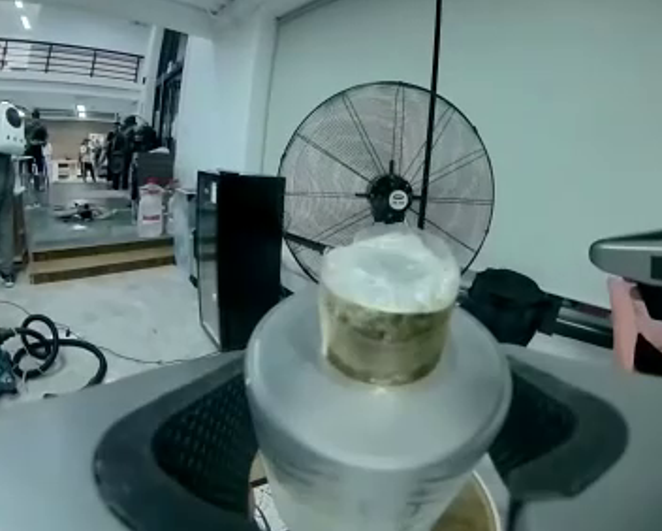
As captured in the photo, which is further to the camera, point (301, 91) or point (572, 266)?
point (301, 91)

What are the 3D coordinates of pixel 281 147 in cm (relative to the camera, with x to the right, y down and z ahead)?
(-50.1, -110.9, 256.2)

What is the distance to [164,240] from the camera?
3.188 m

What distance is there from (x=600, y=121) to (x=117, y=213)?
5.086 m

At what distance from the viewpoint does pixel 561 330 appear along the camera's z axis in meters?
1.322

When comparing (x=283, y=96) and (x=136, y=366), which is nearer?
(x=136, y=366)

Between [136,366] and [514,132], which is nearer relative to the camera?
[514,132]

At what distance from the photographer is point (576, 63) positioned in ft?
2.755

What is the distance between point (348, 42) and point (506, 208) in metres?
1.705

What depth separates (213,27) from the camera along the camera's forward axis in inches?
109.85

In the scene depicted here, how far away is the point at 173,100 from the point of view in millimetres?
5272

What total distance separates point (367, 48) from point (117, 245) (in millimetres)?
3181

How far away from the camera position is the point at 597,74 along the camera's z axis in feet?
2.598

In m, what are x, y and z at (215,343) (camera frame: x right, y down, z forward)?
(-0.735, 0.511, 1.807)

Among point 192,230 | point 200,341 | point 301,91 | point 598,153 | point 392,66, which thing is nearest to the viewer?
point 598,153

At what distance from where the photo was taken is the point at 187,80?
368.3 centimetres

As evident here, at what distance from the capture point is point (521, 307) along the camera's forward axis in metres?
1.191

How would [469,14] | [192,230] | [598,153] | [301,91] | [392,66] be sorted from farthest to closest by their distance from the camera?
[192,230]
[301,91]
[392,66]
[469,14]
[598,153]

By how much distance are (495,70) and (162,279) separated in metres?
3.191

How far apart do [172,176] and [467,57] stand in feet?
12.305

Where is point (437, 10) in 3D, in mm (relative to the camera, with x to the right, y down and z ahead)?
(631, -1559, 1228)

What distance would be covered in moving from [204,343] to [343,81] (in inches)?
84.13

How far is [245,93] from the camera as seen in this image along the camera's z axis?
250.8 centimetres
